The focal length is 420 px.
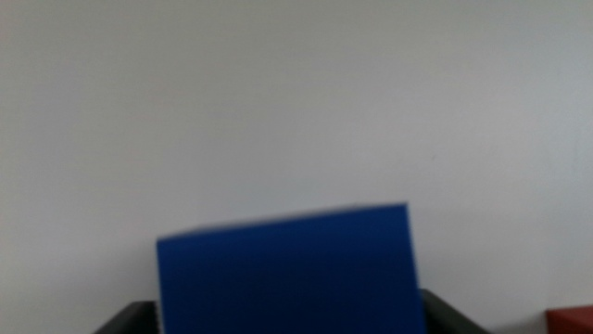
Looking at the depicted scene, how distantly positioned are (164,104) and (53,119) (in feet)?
0.121

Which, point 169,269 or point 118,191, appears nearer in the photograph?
point 169,269

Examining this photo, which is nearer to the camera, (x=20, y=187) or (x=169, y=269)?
(x=169, y=269)

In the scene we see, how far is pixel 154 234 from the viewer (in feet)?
0.451

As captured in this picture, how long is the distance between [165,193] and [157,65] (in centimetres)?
4.2

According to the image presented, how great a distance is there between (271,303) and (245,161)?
4.9 cm

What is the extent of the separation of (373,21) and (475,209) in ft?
0.221

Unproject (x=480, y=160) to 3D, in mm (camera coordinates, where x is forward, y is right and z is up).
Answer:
(132, 56, 3)

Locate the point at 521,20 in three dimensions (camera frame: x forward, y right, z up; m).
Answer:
(0.132, 0.069, 0.046)

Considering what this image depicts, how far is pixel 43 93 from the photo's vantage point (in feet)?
0.452

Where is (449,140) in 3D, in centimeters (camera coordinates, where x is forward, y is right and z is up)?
(13.3, 4.7, 0.9)

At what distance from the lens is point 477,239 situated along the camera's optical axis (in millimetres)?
133

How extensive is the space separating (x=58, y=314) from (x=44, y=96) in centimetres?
7.2

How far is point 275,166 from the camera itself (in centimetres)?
13.6

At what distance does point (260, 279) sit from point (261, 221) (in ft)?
0.105

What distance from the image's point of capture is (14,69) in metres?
0.138

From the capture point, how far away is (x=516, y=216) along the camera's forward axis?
0.132 metres

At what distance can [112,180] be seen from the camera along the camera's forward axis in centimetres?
13.8

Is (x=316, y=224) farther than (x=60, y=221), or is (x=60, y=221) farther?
(x=60, y=221)

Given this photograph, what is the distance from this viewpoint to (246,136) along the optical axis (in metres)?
0.136

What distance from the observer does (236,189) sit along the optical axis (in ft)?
0.448
